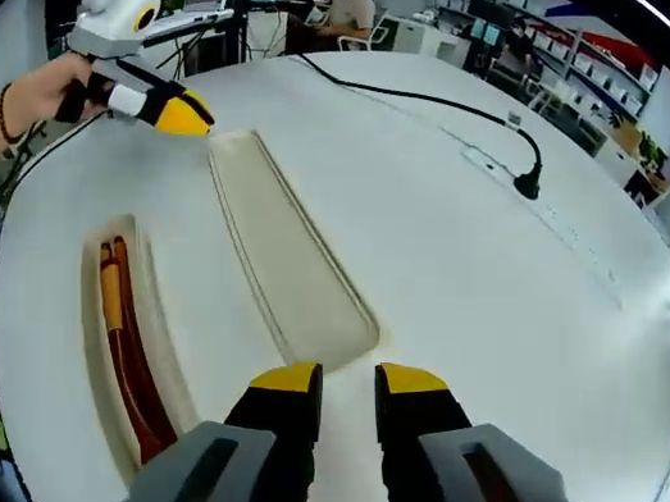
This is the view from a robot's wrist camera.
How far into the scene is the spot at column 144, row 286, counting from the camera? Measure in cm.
14.6 cm
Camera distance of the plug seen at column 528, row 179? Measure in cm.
24.9 cm
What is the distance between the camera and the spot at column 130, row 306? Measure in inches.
5.2 in
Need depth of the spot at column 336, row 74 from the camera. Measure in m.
0.406 m
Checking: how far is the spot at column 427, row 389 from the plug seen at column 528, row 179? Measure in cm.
29.2 cm
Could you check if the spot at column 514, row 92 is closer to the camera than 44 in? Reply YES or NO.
NO
